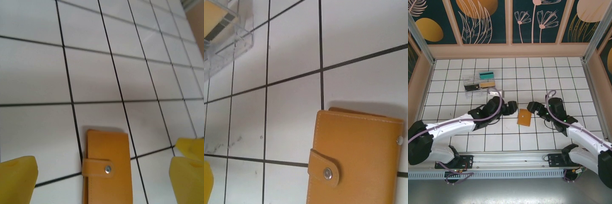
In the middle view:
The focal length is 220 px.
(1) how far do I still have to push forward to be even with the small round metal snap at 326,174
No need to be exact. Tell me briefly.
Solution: 0.07 meters ahead.
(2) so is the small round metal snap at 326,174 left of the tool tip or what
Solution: No
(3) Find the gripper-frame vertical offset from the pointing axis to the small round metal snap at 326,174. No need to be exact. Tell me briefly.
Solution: The small round metal snap at 326,174 is 0.08 meters down.
